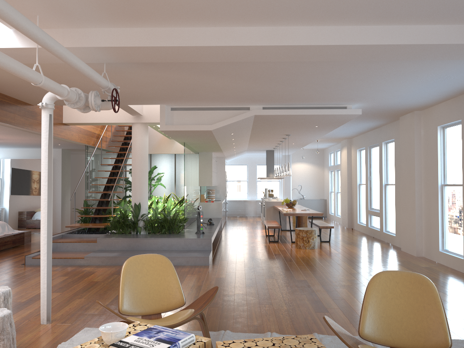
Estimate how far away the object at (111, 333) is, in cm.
215.1
